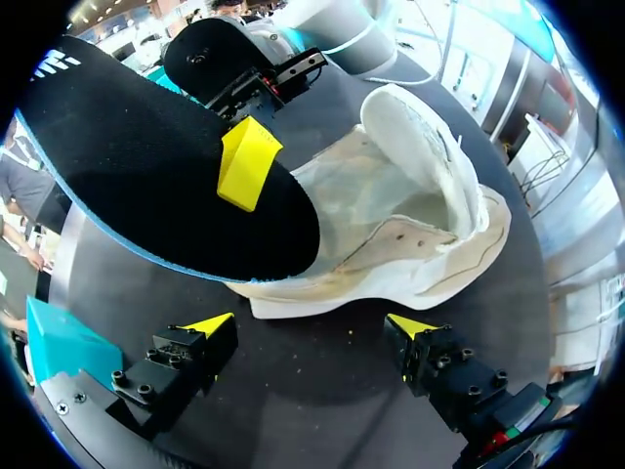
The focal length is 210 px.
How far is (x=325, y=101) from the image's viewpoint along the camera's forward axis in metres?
0.323

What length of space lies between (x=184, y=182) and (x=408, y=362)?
11.7 cm

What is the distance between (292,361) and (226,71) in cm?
24.5

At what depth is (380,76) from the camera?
37.2 cm

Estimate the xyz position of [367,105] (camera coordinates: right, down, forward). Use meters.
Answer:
(0.027, -0.063, 0.080)

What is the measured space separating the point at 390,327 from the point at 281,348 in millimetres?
114

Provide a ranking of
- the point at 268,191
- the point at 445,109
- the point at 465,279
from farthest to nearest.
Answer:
the point at 445,109, the point at 465,279, the point at 268,191

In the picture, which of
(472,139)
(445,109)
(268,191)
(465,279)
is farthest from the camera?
(445,109)

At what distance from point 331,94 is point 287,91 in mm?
284

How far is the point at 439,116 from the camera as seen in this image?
0.295 metres

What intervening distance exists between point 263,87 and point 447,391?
176mm

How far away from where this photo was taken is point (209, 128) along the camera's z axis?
0.079 m

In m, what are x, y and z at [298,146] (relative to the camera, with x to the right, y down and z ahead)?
(-0.018, -0.132, 0.272)

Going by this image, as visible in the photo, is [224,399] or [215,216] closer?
[215,216]

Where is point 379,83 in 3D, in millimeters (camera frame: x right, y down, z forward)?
(156, -354, 353)

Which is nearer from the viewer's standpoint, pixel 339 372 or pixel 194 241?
pixel 194 241

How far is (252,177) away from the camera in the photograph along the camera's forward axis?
0.088m

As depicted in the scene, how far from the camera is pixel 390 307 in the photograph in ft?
0.581

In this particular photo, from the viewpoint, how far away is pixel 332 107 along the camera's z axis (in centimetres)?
31.0

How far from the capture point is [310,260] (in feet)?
0.403

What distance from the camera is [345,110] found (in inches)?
11.96

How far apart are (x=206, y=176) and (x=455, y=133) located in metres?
0.403

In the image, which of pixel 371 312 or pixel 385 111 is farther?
pixel 371 312
